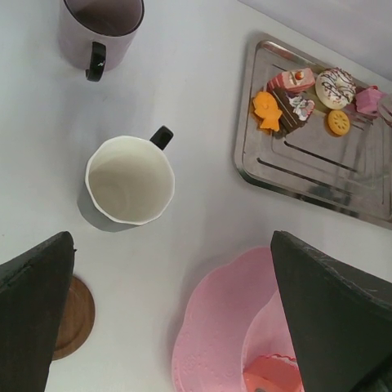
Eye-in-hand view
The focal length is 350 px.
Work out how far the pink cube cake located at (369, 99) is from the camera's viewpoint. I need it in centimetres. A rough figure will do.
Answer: 63 cm.
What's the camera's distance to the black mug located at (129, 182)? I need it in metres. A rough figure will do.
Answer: 0.40 m.
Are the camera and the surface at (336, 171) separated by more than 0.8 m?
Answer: No.
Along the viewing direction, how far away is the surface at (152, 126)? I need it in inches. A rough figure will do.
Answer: 18 in.
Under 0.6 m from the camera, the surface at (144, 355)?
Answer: Yes.
